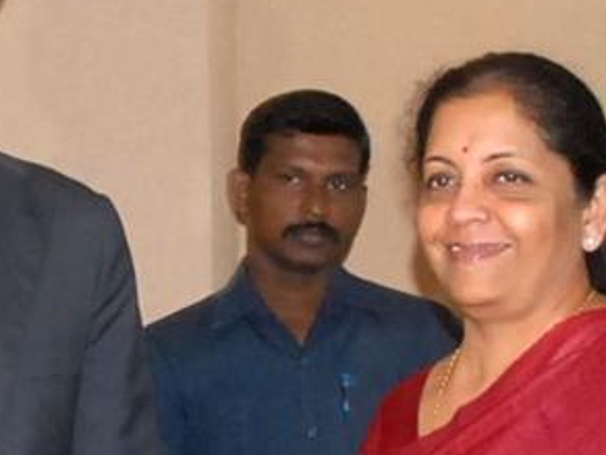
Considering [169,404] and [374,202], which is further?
[374,202]

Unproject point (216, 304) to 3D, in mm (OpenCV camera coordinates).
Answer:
(-160, 143, 3893)

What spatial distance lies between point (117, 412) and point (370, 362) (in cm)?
139

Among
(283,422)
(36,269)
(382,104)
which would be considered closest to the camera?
(36,269)

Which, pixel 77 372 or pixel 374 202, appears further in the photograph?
pixel 374 202

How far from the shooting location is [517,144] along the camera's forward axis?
2.58 meters

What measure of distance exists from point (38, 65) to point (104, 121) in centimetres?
17

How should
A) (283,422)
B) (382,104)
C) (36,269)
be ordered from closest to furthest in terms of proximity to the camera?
1. (36,269)
2. (283,422)
3. (382,104)

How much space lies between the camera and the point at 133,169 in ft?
13.4

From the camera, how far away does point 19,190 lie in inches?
100

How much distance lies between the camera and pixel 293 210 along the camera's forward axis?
3899 millimetres

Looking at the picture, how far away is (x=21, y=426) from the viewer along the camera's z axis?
7.89 feet

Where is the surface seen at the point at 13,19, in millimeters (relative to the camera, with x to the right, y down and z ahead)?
(-562, -403, 4064)

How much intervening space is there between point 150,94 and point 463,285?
63.5 inches

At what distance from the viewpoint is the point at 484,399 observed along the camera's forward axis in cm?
255

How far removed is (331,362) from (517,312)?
1.27 metres

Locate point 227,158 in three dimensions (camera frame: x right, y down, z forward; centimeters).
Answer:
(-16, -14, 429)

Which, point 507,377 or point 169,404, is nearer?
point 507,377

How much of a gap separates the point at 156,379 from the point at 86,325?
51.4 inches

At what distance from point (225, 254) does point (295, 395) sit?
1.72 ft

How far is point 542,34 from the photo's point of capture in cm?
465

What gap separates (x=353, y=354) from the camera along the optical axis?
388 centimetres

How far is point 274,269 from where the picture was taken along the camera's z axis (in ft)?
12.9
